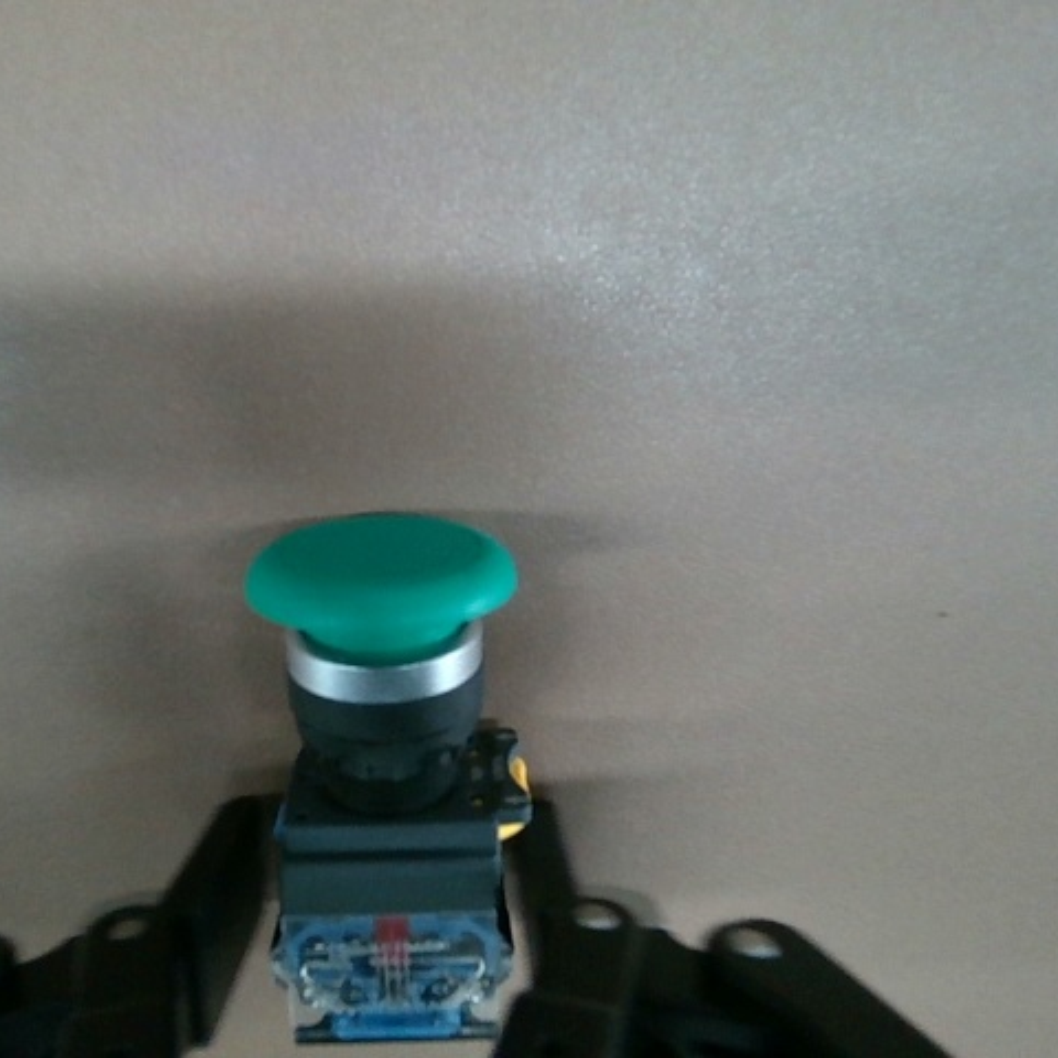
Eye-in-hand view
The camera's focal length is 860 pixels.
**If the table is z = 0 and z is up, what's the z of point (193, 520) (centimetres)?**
0.0

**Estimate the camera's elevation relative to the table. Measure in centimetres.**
13.5

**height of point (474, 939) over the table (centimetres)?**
2.7

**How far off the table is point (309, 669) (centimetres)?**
2.4

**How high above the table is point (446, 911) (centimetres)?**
2.7

